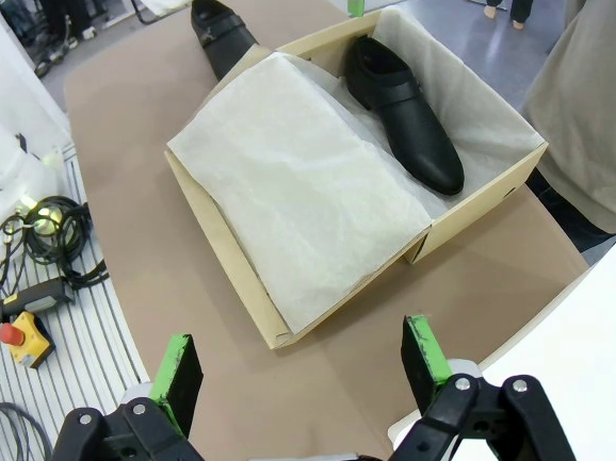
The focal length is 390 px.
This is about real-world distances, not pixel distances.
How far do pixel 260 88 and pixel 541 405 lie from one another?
1.642 feet

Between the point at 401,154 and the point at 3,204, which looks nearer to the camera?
the point at 401,154

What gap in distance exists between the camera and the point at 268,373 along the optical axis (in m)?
0.438

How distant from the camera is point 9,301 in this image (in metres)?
0.586

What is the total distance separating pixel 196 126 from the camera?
1.686ft

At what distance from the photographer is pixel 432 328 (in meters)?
0.446

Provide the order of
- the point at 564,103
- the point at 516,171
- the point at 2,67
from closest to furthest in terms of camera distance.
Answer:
the point at 516,171
the point at 564,103
the point at 2,67

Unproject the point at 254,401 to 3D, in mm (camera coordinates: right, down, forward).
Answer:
(-64, 204, 424)

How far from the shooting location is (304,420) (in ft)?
1.351

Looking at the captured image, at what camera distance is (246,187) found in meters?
0.509

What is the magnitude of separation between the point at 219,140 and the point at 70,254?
1.383ft

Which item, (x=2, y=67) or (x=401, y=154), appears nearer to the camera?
(x=401, y=154)

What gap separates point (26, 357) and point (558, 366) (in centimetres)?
79.7

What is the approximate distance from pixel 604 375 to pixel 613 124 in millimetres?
405

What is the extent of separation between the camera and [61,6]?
2.103m

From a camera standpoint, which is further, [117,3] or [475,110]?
[117,3]

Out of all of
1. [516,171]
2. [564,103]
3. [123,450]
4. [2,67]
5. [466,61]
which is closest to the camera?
[123,450]

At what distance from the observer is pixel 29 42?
2.422 metres

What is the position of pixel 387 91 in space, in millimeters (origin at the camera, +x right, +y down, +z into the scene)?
(109, -191, 496)

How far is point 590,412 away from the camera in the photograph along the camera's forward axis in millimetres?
267

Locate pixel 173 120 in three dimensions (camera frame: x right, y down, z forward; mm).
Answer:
(-233, -190, 620)

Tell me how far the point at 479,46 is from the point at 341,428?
7.576 feet

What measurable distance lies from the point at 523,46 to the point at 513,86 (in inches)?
18.74
